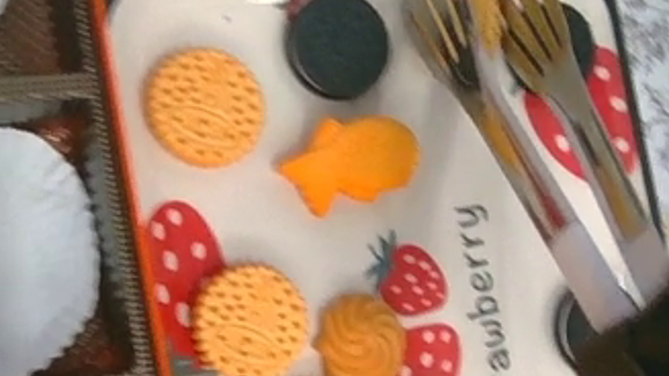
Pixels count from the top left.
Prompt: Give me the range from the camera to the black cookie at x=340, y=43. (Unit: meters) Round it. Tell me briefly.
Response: Looking through the camera, the black cookie at x=340, y=43 is about 0.38 meters away.

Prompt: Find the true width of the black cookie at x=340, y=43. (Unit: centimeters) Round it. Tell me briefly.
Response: The true width of the black cookie at x=340, y=43 is 4 centimeters.

